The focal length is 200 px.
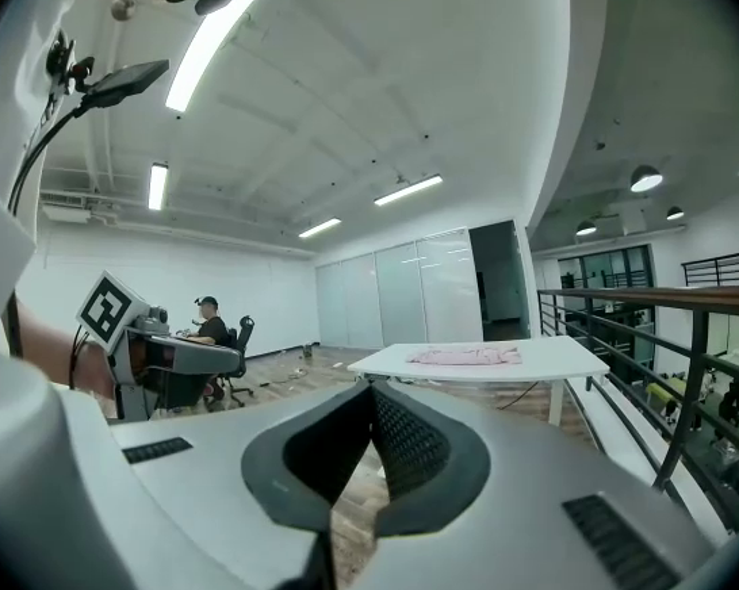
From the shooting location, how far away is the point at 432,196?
11.689 feet

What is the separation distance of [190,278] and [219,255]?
2.637 feet

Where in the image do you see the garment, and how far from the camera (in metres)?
[466, 356], 0.847 metres

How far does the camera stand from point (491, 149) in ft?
8.476

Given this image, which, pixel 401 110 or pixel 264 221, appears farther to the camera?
pixel 264 221

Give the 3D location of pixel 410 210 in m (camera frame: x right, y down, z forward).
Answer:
(0.835, -1.705, 3.853)

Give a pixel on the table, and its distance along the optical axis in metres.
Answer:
[550,364], 0.611 metres

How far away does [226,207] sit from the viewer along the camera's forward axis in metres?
3.611

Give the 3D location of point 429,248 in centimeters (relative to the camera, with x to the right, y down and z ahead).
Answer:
(115.1, -88.6, 372.2)

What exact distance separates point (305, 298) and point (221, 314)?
6.971ft

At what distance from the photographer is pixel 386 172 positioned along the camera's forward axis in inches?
129.69

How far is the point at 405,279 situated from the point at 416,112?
286.4 centimetres

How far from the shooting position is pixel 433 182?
249.8 cm

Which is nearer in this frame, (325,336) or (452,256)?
(452,256)

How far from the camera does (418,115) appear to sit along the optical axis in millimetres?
2142

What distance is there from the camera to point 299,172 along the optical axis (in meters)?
3.184

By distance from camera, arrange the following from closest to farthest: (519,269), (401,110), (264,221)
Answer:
(401,110) → (519,269) → (264,221)

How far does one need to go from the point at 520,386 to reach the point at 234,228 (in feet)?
18.420

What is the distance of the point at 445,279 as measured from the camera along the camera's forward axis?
11.752 ft
